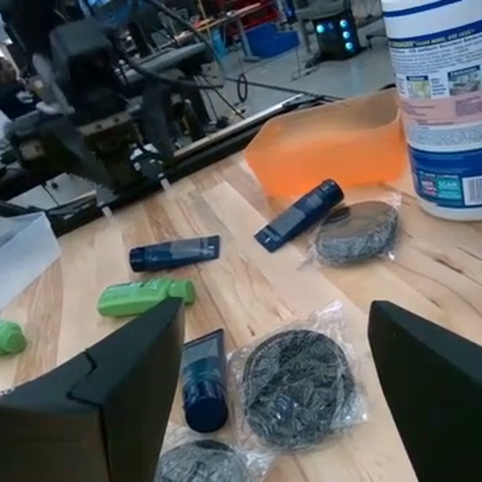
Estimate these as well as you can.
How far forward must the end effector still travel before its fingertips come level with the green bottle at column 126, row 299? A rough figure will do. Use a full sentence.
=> The approach depth from the fingertips to the green bottle at column 126, row 299 is about 11 in.
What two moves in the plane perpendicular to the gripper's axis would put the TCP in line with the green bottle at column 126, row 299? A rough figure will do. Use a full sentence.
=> In the gripper's own frame, pointing the fingers straight at the green bottle at column 126, row 299 calls for a shift of 5 in left and 6 in down.
